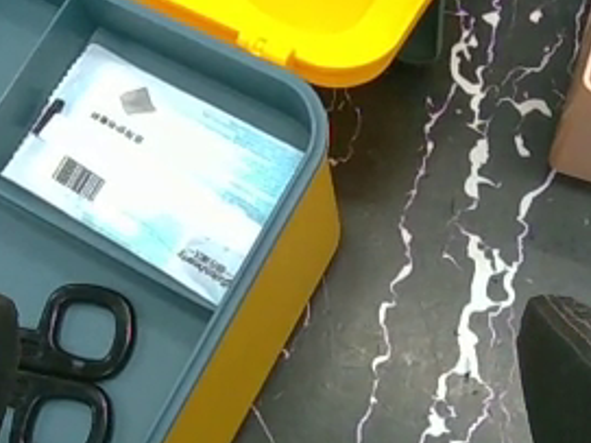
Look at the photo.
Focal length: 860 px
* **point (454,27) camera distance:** 416 millimetres
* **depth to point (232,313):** 261 millimetres
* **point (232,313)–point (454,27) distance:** 220 millimetres
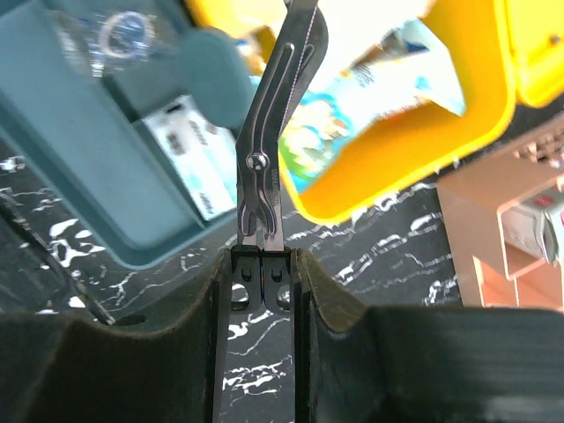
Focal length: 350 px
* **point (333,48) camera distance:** 221 millimetres
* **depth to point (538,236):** 293 millimetres
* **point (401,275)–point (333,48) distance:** 288 millimetres
